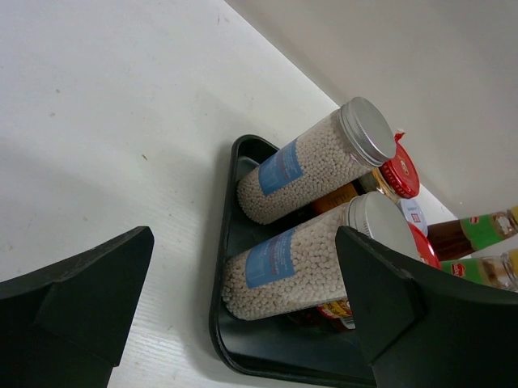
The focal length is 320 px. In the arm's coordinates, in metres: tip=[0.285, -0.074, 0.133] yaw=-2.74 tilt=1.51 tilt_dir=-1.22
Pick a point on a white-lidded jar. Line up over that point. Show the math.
White-lidded jar: at (351, 141)
Spot straight below the gripper: (136, 294)
Gap right in the image: about 0.085 m
Gap up in the image: about 0.098 m
Image right, in the arm's axes = (cos(yaw), sin(yaw)) = (cos(-2.74), sin(-2.74)) = (-0.920, -0.391)
Image up, in the arm's axes = (-sin(yaw), cos(yaw)) = (0.391, -0.920)
Move = gap right * image right + gap up * image up = 0.085 * (-0.920, -0.391) + 0.098 * (0.391, -0.920) = (-0.040, -0.123) m
New position = tip + move = (0.285, -0.074) + (-0.040, -0.123) = (0.245, -0.197) m
Length of the move = sqrt((-0.040)^2 + (-0.123)^2) = 0.129 m
Lined up already (within 0.02 m)? 0.129 >= 0.02, so no
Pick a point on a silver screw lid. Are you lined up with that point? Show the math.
Silver screw lid: at (366, 127)
Spot straight below the gripper: (136, 294)
Gap right in the image: about 0.089 m
Gap up in the image: about 0.107 m
Image right, in the arm's axes = (cos(yaw), sin(yaw)) = (cos(-2.74), sin(-2.74)) = (-0.920, -0.391)
Image up, in the arm's axes = (-sin(yaw), cos(yaw)) = (0.391, -0.920)
Move = gap right * image right + gap up * image up = 0.089 * (-0.920, -0.391) + 0.107 * (0.391, -0.920) = (-0.040, -0.133) m
New position = tip + move = (0.285, -0.074) + (-0.040, -0.133) = (0.245, -0.207) m
Length of the move = sqrt((-0.040)^2 + (-0.133)^2) = 0.139 m
Lined up (within 0.02 m)? 0.139 >= 0.02, so no
